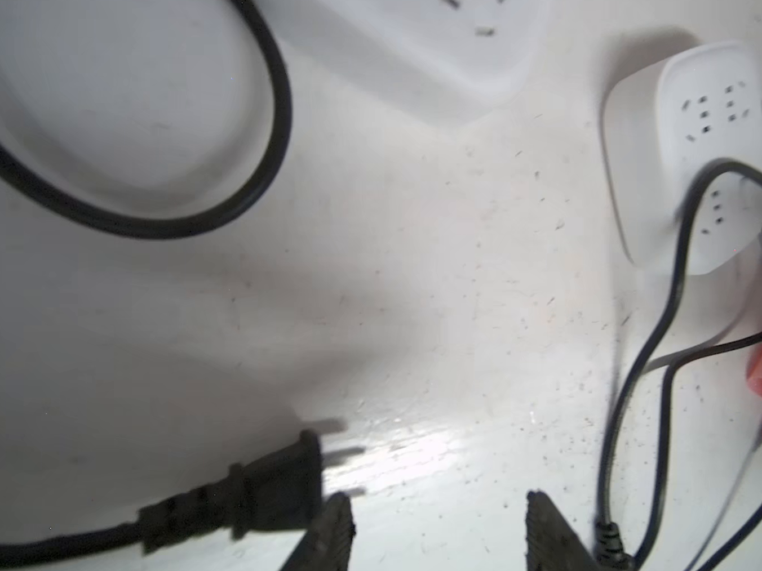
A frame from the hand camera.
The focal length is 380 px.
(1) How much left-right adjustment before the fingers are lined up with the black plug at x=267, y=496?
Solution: 0.049 m left
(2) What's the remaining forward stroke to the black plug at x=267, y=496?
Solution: 0.011 m
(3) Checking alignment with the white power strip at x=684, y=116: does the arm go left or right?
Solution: right
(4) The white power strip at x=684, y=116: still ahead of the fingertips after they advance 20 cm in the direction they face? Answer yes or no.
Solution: no
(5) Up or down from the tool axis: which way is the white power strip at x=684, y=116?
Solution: up
